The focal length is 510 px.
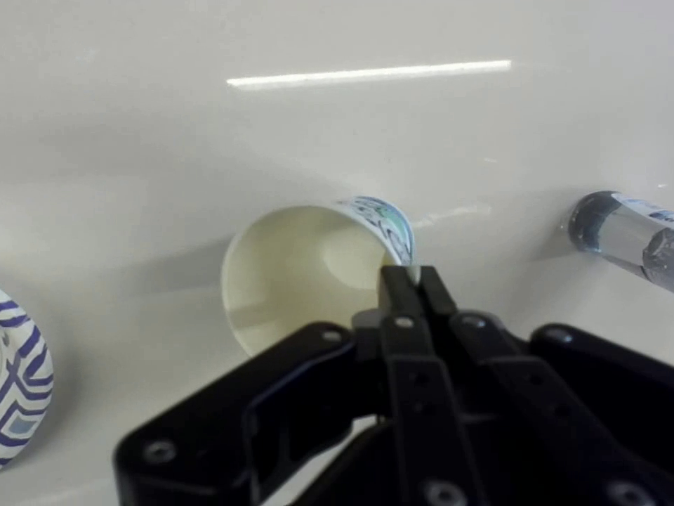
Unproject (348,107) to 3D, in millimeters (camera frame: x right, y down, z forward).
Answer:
(7, -88, 310)

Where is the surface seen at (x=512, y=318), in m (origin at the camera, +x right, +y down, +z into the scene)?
(0.149, 0.055, 0.447)

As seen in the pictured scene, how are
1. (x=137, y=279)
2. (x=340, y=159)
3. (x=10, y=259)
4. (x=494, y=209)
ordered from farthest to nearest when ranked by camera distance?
(x=494, y=209) → (x=340, y=159) → (x=137, y=279) → (x=10, y=259)

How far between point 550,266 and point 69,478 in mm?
396

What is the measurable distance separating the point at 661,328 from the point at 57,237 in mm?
558

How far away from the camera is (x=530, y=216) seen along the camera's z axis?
406 millimetres

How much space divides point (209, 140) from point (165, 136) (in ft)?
0.079

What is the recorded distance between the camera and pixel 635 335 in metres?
0.530

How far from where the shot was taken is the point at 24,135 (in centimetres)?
24.7

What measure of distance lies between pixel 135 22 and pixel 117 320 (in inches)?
6.60

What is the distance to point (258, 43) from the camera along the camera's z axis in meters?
0.276

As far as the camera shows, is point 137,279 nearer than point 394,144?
Yes

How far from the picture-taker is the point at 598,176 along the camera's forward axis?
0.418 meters

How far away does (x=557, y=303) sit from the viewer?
462 millimetres

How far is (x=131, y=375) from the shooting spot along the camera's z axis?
0.324 metres

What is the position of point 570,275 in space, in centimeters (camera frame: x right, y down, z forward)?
(20.0, 2.0, 45.3)

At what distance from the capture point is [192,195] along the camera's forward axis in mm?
293

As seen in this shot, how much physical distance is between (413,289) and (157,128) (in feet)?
0.603

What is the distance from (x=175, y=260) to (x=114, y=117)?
88 millimetres

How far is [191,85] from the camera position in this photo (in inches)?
10.61

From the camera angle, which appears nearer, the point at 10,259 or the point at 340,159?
the point at 10,259

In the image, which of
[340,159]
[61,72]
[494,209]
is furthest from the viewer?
[494,209]
